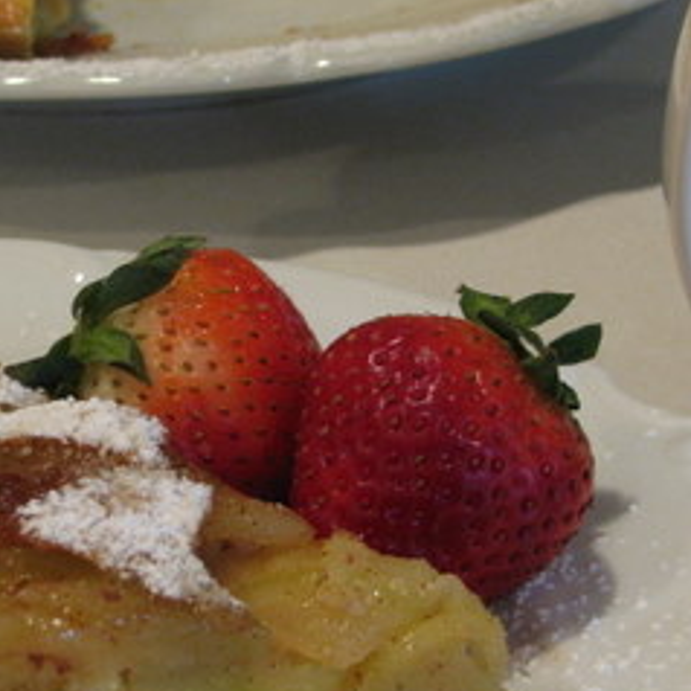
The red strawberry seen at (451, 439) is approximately 1.4 inches in width.
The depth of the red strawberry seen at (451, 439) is 16.9 inches.
